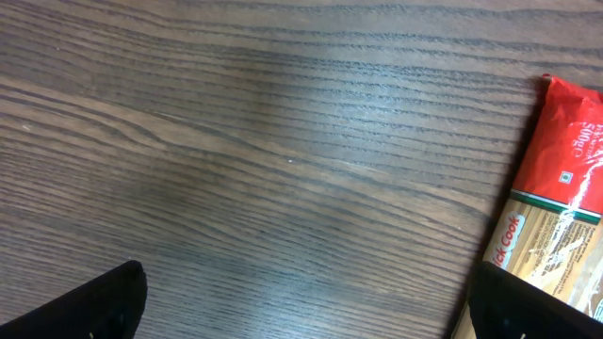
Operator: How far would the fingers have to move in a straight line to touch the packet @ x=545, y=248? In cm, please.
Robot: 14.0 cm
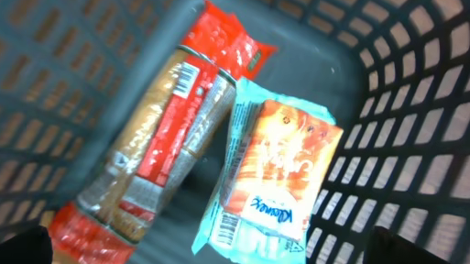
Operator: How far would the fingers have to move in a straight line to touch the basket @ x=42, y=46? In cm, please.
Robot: 17.7 cm
